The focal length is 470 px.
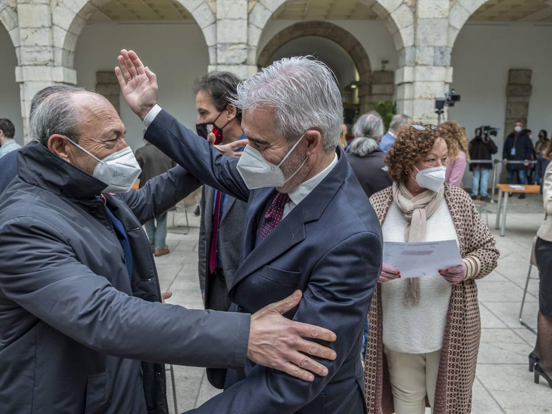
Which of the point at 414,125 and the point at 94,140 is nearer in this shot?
the point at 94,140

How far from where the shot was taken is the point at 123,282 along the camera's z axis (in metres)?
1.48

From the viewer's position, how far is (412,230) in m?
2.38

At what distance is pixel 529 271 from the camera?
14.7 ft

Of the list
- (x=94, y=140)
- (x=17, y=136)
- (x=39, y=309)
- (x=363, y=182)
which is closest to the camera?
(x=39, y=309)

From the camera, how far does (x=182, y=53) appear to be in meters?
13.2

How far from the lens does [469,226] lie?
7.95ft

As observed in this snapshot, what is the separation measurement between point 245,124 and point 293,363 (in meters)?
0.69

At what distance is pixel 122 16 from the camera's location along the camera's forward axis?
1286cm

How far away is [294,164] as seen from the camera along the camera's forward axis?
1.40 meters

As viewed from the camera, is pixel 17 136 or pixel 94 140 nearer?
pixel 94 140

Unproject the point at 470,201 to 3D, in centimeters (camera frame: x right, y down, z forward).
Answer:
(102, -3, 247)

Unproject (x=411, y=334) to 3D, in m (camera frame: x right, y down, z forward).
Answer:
(0.69, 0.65, 2.40)

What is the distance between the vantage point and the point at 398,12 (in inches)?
365

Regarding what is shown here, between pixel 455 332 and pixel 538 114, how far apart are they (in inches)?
549

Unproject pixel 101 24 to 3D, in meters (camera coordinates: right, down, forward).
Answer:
(-4.98, -5.20, 13.21)

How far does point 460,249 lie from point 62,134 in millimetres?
1903

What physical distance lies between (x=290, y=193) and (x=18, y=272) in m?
0.80

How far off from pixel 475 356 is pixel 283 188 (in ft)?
5.22

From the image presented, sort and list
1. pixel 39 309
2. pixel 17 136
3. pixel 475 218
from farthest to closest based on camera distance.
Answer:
pixel 17 136, pixel 475 218, pixel 39 309

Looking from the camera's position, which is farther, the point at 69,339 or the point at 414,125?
the point at 414,125

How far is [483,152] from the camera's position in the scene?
12.1 m

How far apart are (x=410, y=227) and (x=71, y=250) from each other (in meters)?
1.68
